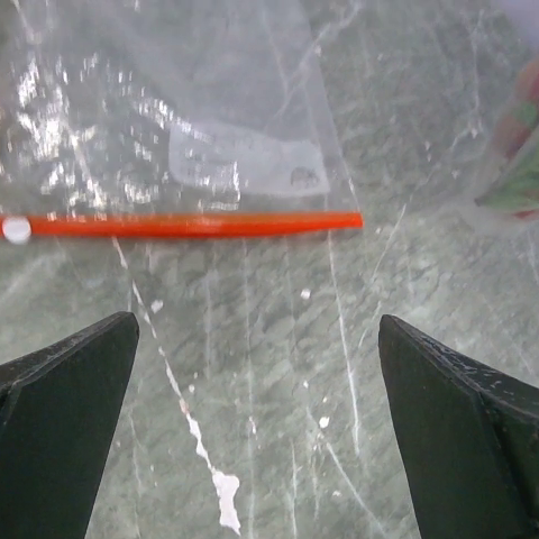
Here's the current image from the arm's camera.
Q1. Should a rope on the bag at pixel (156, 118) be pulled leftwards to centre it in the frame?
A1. No.

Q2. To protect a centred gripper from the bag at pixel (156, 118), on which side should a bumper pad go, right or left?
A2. Left.

